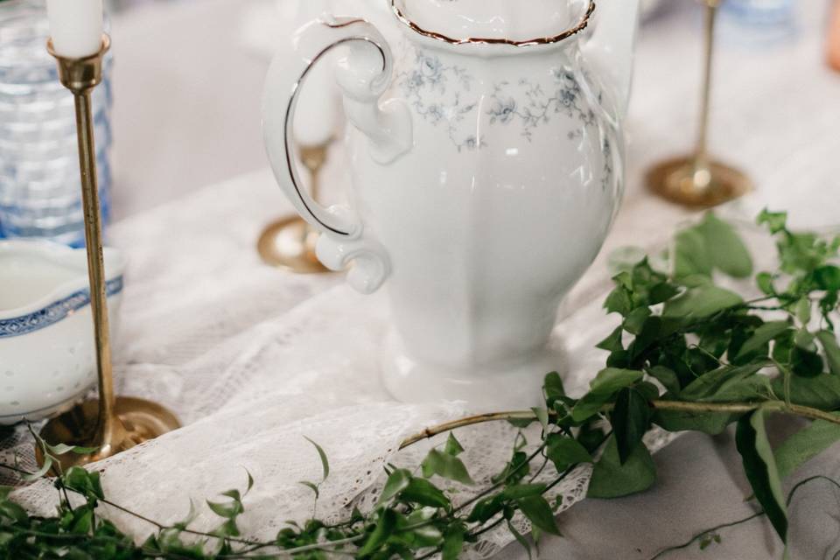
depth reading for the brass candlestick holder at (110, 409)	0.728 m
the teapot base at (472, 380) z-depth	0.770 m
d_depth(the point at (675, 178), the teapot body at (486, 207))	0.318 m
the teapot handle range from camera	0.677 m
the candlestick base at (86, 430) range from camera	0.747 m
estimated depth of the point at (258, 283)	0.889 m
viewer distance to the point at (832, 480)	0.718 m
sensor-to-point at (361, 224) distance	0.714 m
